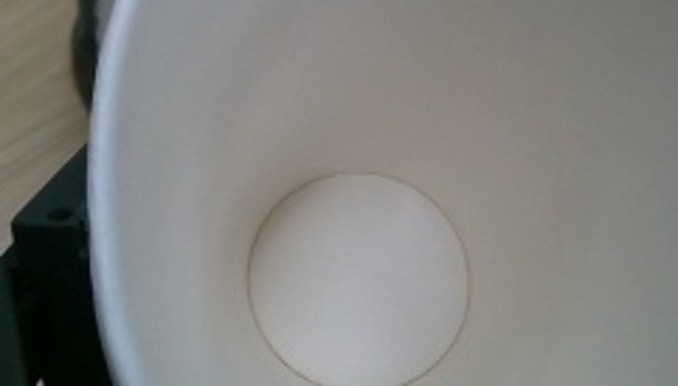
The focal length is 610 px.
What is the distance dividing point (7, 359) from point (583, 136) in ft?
0.26

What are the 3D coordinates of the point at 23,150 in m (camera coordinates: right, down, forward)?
(-0.114, -0.015, 0.218)

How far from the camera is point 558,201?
0.10m

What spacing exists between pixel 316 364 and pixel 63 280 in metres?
0.07

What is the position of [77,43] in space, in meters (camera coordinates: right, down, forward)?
(-0.103, -0.059, 0.235)

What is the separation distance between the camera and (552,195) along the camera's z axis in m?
0.10

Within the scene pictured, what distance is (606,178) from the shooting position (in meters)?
0.09

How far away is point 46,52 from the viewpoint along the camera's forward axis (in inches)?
9.35

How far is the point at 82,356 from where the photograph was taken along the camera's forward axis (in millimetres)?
76

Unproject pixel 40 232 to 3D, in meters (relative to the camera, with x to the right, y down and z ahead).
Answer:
(-0.034, 0.004, 0.070)

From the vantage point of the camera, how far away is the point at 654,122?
8.1 cm

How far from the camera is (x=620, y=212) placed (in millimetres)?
87

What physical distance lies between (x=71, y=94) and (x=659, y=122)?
21.3 cm

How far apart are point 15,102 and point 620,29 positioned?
0.21 m

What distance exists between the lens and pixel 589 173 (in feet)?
0.30

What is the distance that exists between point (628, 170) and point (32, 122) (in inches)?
8.20

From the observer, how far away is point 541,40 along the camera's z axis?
9.3 centimetres
